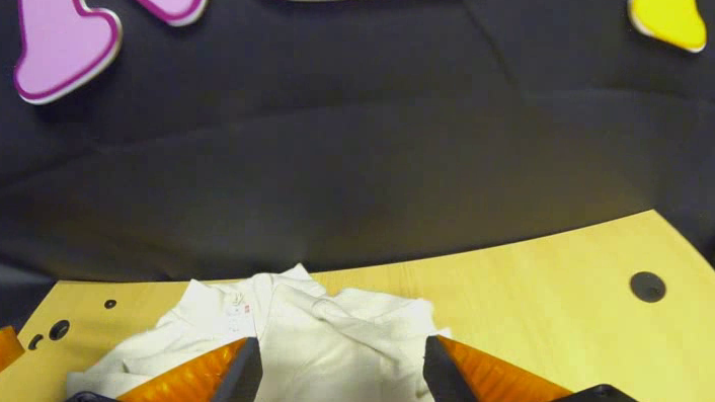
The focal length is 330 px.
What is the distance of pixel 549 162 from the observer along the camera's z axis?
0.932ft

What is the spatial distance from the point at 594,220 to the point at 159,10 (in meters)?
0.53

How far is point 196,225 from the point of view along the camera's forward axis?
30.4 centimetres

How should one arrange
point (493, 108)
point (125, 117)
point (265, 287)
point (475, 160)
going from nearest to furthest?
1. point (125, 117)
2. point (493, 108)
3. point (475, 160)
4. point (265, 287)

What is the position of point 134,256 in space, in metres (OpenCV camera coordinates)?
(-0.287, 0.082, 0.344)

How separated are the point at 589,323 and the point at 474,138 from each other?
0.810 ft

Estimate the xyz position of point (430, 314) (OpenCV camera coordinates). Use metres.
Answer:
(0.072, 0.122, 0.289)

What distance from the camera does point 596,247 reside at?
0.34m

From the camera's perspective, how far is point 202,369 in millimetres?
104

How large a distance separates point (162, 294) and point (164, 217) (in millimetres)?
189

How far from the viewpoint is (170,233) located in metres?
0.31

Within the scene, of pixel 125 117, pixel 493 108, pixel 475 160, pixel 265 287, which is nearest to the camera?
pixel 125 117

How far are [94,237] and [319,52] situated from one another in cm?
35.8

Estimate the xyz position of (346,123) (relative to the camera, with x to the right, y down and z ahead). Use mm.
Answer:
(-7, -65, 234)

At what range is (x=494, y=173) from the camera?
0.949ft

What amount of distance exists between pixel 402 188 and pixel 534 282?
203 millimetres

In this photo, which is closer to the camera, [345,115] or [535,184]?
[345,115]

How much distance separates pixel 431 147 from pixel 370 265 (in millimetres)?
201

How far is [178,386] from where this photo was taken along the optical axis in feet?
0.29

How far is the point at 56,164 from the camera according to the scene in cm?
20.8

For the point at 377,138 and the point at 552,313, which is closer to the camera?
the point at 377,138

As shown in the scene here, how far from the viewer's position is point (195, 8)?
14.6 cm

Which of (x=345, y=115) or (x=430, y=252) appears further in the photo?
(x=430, y=252)
